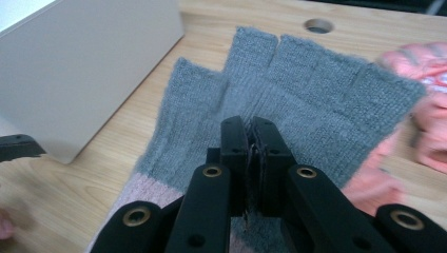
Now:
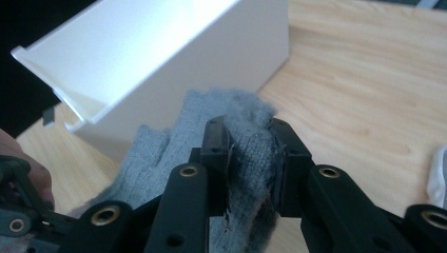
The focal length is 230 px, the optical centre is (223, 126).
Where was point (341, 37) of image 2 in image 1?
[224, 17]
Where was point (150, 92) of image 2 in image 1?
[36, 33]
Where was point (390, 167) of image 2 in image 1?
hidden
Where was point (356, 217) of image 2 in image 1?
on the gripper
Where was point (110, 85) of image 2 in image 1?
out of view
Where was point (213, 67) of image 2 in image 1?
[107, 24]
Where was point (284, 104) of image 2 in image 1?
hidden
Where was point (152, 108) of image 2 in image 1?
[41, 53]
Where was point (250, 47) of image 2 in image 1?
[143, 13]
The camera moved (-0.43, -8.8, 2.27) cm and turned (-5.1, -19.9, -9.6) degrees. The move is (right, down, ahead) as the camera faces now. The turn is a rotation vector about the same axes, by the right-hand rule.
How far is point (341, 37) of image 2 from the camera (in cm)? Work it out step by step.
Same point in image 1: (224, 17)
Lens distortion: small
Without the rotation = (224, 17) rotated by (5.1, 19.9, 9.6) degrees = (333, -11)
Disparity in y = -11 - 37 = -48 px
Pixels from centre = -11 - 126 = -137 px
Depth = (focal length * move down - pixels from centre * move ahead) / disparity = (230 * (-8.8) - (-137) * 2.27) / (-48) = (-2024 - (-310.99)) / (-48) = -1713.01 / (-48) = 35.7 cm
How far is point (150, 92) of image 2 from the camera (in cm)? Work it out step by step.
Same point in image 1: (36, 33)
Lens distortion: small
Without the rotation = (36, 33) rotated by (5.1, 19.9, 9.6) degrees = (154, 7)
Disparity in y = 7 - 92 = -85 px
Pixels from centre = 7 - 126 = -119 px
Depth = (focal length * move down - pixels from centre * move ahead) / disparity = (230 * (-8.8) - (-119) * 2.27) / (-85) = (-2024 - (-270.13)) / (-85) = -1753.87 / (-85) = 20.6 cm
